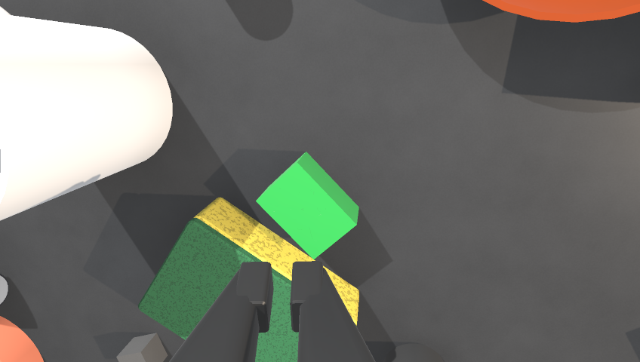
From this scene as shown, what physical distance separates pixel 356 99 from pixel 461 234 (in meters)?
0.099

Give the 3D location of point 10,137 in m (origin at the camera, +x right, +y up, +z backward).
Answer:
(-0.102, 0.014, -0.127)

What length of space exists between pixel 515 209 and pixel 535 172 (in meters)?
0.023

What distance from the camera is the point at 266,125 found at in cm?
22.4

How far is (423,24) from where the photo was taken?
197 mm

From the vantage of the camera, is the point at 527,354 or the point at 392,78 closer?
the point at 392,78

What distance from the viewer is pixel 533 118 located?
0.203 meters

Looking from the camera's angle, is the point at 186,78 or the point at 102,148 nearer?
the point at 102,148

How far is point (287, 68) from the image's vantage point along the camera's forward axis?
8.39 inches

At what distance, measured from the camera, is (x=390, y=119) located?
0.699 ft

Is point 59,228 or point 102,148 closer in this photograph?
point 102,148

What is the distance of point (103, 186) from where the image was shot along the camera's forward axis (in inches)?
9.87

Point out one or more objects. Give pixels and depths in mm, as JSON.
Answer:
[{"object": "mug", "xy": [73, 108], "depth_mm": 154}, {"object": "block", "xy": [309, 206], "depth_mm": 206}, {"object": "sponge", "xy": [216, 264], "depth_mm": 207}]

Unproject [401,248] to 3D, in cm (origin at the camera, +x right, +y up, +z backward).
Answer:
(4.9, -4.1, -23.4)

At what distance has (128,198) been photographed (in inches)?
9.86

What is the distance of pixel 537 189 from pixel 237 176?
0.171 metres

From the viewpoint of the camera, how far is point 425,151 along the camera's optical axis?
0.215 m

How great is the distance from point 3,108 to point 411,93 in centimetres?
17.4
